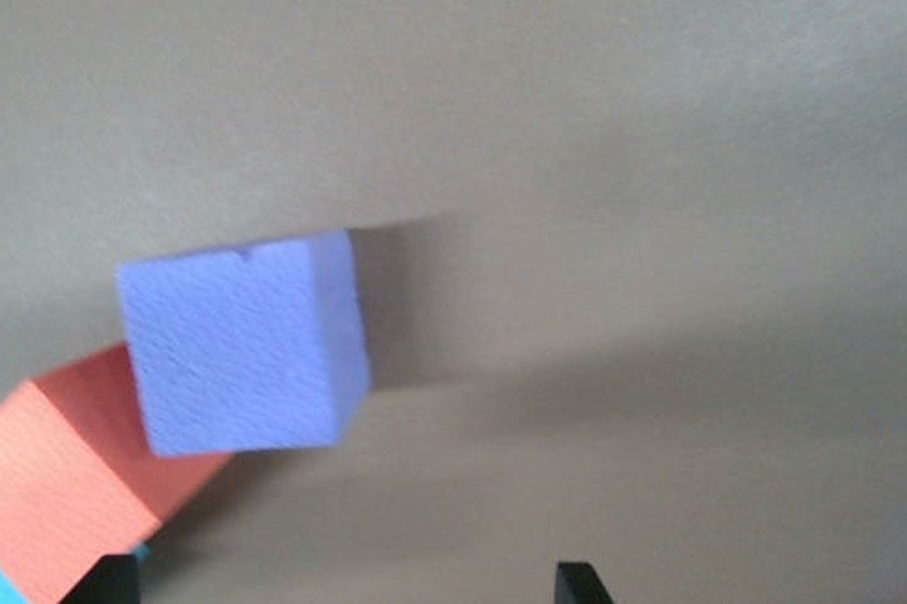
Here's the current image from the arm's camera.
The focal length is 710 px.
If you flipped this picture across its horizontal axis, on which side of the orange block at (55, 486) would the light blue block at (247, 345) be: right or left?
Answer:
right
Suppose the light blue block at (247, 345) stays put and the orange block at (55, 486) gets nudged away from it. Seen from the camera, does the orange block at (55, 486) slide left or right?
Answer:
left
